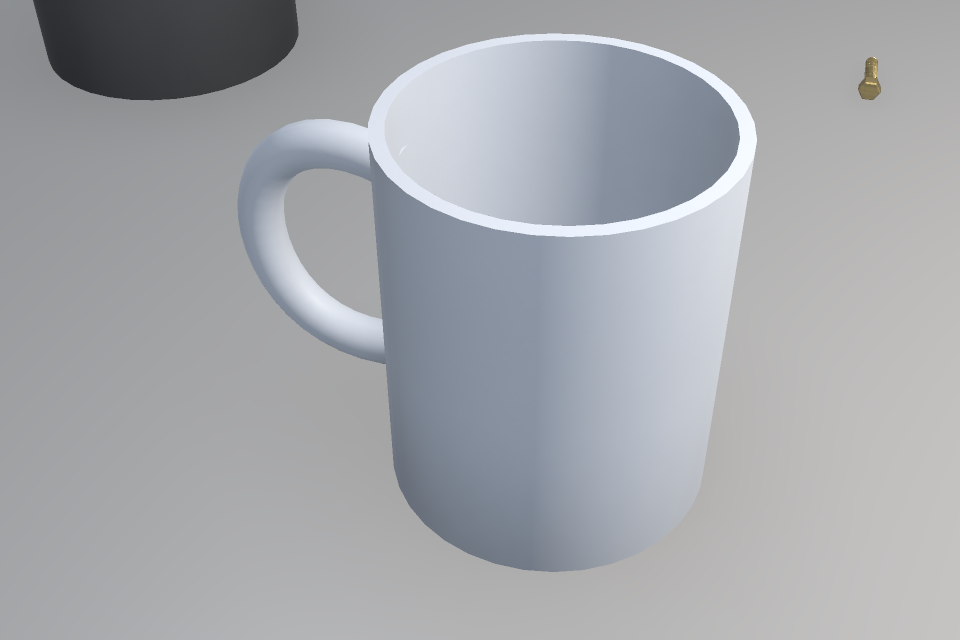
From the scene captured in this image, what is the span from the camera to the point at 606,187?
0.266 metres

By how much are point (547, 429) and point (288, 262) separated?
0.078m

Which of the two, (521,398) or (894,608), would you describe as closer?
(521,398)

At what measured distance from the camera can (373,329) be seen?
10.65 inches

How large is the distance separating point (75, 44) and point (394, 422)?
0.210m

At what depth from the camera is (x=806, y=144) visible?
1.231 feet

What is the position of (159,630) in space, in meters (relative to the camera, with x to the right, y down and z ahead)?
(-0.064, 0.062, 0.239)

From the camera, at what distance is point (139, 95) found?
0.398 m

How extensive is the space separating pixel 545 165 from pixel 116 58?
18.8 cm

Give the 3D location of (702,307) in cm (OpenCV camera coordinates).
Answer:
(4.0, -0.2, 21.8)

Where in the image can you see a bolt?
(870, 80)

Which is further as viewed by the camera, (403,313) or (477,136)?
(477,136)

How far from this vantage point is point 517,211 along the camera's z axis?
0.895 ft

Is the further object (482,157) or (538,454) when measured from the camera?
(482,157)

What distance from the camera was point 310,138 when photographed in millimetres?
240

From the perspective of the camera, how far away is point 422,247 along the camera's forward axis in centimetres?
20.9

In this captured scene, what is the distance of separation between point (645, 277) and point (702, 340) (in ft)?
0.090

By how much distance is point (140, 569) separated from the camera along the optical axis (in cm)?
25.1
